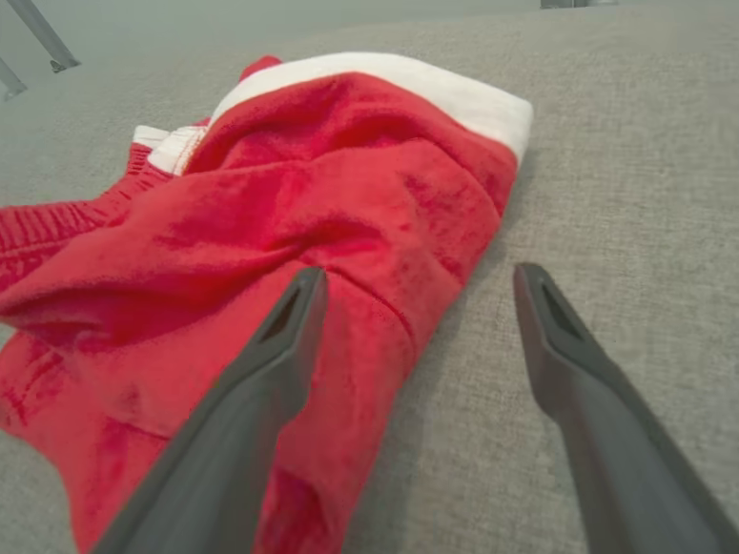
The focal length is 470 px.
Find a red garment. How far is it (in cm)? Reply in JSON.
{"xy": [345, 174], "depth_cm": 13.6}
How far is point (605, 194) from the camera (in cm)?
16.3
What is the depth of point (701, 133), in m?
0.172
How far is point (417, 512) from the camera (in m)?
0.115
